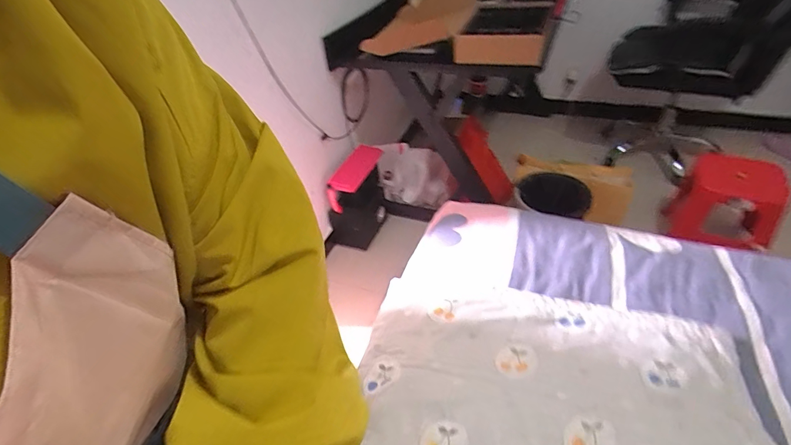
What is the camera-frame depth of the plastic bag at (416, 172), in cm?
183.1
